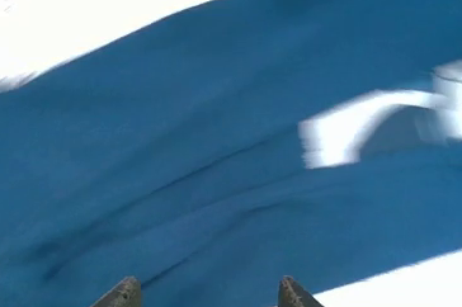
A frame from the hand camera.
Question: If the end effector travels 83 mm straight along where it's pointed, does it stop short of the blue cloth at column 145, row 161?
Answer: Yes

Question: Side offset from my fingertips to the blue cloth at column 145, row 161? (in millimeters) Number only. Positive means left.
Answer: +46

